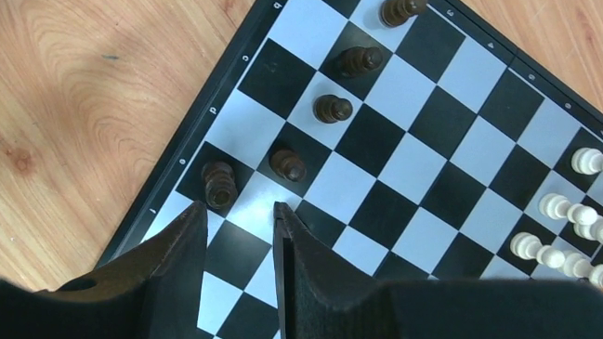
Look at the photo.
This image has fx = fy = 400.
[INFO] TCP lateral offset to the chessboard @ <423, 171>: 10.3 centimetres right
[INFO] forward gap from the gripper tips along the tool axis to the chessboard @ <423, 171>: 6.3 centimetres
